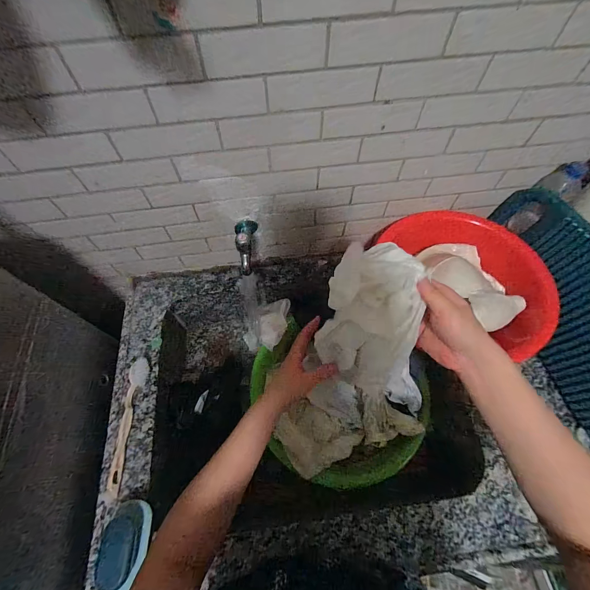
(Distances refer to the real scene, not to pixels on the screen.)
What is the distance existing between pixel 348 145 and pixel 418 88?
11.6cm

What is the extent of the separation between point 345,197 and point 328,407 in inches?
17.59

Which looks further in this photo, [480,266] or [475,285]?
[480,266]

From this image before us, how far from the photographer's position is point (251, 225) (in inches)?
23.80

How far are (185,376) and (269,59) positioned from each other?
27.05 inches

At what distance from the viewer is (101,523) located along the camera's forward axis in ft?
1.632

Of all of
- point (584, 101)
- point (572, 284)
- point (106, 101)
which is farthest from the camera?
point (572, 284)

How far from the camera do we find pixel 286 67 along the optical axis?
1.203ft

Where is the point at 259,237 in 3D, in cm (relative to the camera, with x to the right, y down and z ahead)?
(-7.7, -12.4, 64.6)

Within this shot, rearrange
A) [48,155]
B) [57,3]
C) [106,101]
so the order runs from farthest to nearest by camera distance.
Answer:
[48,155] → [106,101] → [57,3]

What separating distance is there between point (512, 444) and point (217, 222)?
553 millimetres

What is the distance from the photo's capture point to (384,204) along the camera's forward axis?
61.2 centimetres

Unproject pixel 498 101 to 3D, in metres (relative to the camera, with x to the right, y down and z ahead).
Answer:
(0.303, -0.289, 0.450)

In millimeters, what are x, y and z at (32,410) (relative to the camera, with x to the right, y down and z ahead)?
(-392, 172, 444)

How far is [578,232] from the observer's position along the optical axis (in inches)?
20.90

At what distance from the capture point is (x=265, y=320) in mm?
725

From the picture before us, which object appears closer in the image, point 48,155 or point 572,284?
point 48,155

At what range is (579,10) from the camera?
1.199 feet

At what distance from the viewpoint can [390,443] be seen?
2.143ft

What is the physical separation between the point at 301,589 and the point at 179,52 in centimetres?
70.0

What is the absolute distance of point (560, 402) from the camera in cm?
58.8

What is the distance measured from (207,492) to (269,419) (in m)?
0.109

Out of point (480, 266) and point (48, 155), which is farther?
point (480, 266)
